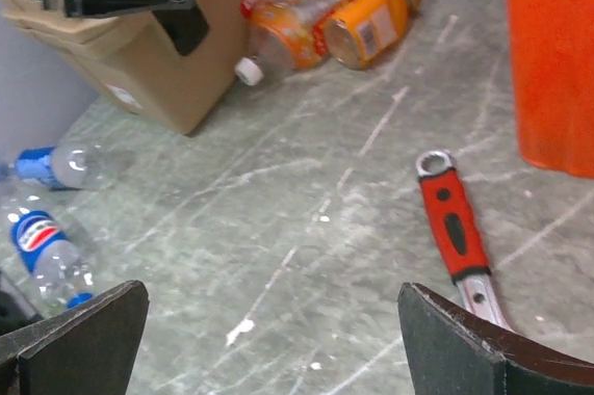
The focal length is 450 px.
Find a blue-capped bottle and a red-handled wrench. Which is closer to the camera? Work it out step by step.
Blue-capped bottle: at (53, 260), depth ≈ 50.8 cm
Red-handled wrench: at (448, 210), depth ≈ 37.6 cm
Depths: 37.6 < 50.8
Answer: red-handled wrench
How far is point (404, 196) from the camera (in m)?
0.42
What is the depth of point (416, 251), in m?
0.39
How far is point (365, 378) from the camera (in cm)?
35.0
